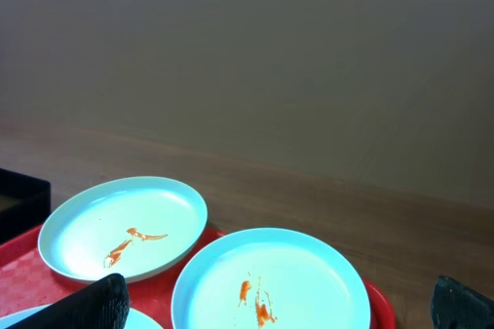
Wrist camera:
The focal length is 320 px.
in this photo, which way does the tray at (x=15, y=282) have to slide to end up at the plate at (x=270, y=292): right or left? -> right
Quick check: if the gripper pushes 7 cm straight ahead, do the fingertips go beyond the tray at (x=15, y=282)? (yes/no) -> no
